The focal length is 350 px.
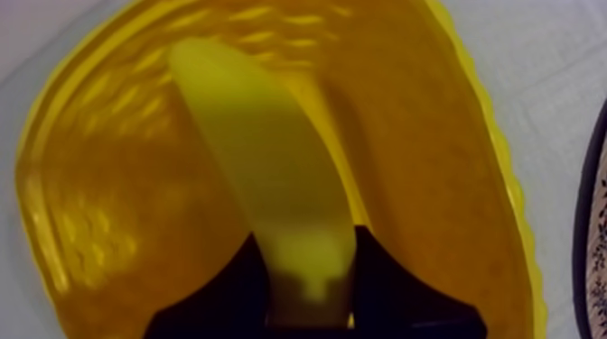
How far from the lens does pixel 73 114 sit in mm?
129

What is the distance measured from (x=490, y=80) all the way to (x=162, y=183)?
236 millimetres

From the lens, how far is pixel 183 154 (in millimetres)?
209

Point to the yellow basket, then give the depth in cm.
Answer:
(434, 180), 16.3 cm

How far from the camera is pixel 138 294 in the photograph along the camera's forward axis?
166 millimetres

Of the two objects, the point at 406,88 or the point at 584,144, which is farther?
the point at 584,144

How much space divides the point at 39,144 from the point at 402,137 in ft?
0.572

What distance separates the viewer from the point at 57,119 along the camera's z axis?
12.2 cm

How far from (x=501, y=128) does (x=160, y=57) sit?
0.223 m

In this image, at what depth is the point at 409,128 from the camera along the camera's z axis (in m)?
0.164

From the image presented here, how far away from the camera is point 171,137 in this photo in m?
0.200

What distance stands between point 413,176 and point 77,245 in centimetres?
17.4

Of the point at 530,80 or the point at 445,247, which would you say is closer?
the point at 445,247

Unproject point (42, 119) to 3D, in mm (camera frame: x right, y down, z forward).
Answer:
(-109, -22, 115)

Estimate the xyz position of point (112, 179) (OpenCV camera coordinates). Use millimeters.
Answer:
(-103, 4, 168)

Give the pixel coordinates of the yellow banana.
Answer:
(262, 153)

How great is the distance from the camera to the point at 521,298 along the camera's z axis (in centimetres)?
11.1

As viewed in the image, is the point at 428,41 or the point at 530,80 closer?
the point at 428,41

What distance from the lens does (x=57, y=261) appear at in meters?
0.123
